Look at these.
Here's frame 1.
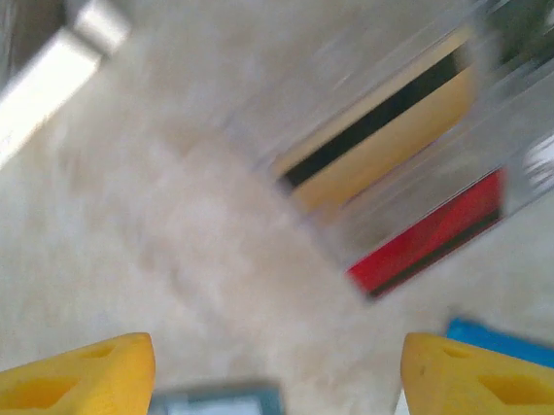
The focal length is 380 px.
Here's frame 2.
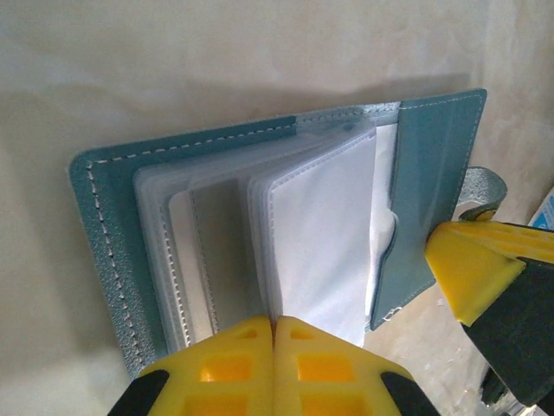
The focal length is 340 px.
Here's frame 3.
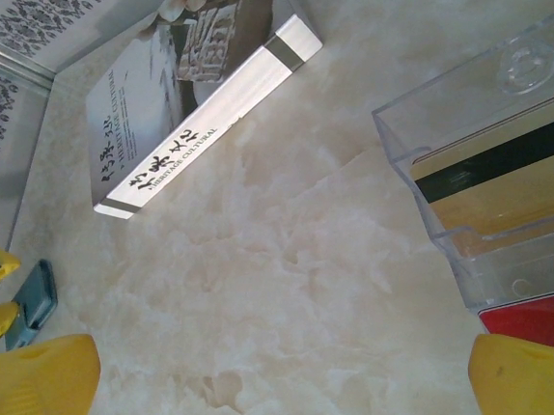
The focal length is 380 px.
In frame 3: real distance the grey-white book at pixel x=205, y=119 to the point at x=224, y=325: 0.170 m
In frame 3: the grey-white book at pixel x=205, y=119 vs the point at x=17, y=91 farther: the point at x=17, y=91
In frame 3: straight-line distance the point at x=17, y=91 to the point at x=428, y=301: 0.798 m
